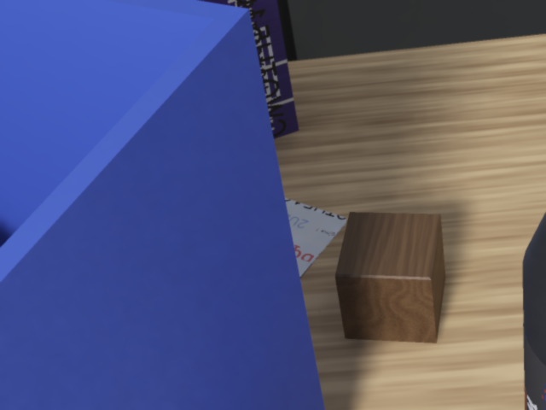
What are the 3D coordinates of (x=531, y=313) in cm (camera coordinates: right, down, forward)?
(7.8, 3.2, 35.9)

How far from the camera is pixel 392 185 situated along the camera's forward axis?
2.015 feet

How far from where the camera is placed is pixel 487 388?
1.664 ft

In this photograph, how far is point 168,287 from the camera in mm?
338

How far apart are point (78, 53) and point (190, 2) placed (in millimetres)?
50

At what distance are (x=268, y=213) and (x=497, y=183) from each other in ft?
0.817

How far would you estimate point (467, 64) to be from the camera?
68.3cm

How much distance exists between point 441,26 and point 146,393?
1.811 m

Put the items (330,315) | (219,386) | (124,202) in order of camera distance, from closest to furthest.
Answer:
1. (124,202)
2. (219,386)
3. (330,315)

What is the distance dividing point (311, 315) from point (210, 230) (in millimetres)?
210

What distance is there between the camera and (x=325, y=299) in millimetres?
561

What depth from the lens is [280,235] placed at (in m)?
0.394

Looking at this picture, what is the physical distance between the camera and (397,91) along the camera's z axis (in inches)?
26.53

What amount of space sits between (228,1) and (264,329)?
24.4cm

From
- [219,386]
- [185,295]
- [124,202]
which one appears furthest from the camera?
[219,386]

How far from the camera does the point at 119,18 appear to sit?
0.362m

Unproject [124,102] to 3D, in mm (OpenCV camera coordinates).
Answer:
(-48, -33, 387)

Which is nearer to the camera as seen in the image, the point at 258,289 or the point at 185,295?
the point at 185,295

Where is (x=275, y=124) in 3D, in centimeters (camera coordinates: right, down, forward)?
(0.2, -4.4, 65.2)

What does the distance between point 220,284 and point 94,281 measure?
0.067 m

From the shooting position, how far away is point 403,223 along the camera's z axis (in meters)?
0.531

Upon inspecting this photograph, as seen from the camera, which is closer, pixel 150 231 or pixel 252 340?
pixel 150 231

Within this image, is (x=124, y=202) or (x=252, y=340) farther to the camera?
(x=252, y=340)
